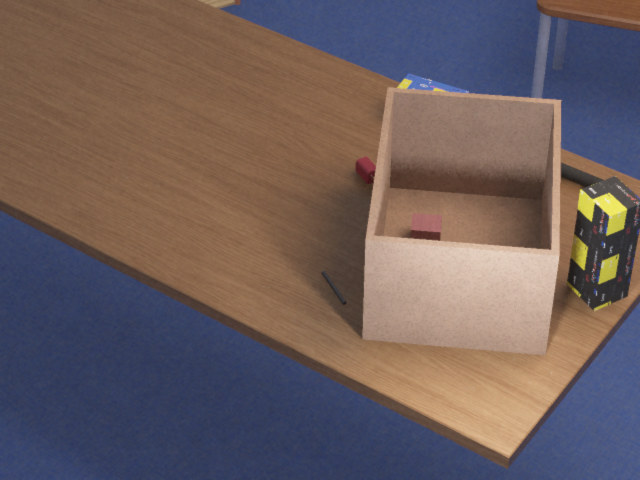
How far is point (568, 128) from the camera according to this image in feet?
14.51

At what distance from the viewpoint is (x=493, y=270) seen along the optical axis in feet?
8.37

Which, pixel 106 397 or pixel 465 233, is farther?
pixel 106 397

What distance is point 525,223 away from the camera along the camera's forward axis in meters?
2.90

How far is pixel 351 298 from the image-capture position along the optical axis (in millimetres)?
2760

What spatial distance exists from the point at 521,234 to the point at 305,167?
0.43m

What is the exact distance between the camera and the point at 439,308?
2.62 meters

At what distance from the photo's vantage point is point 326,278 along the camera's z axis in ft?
9.14

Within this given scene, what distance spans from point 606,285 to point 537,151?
299 millimetres

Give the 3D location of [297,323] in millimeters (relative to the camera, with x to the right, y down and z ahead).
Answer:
(-37, 139, 2715)

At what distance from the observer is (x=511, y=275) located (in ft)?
8.38

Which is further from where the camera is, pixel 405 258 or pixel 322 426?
pixel 322 426

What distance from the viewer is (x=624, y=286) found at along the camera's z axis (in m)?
2.74

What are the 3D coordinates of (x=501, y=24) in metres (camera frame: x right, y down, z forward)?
(0.532, -0.632, 4.788)

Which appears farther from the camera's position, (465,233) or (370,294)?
(465,233)

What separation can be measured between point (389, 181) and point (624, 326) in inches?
44.79

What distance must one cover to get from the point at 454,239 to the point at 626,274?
31.6cm
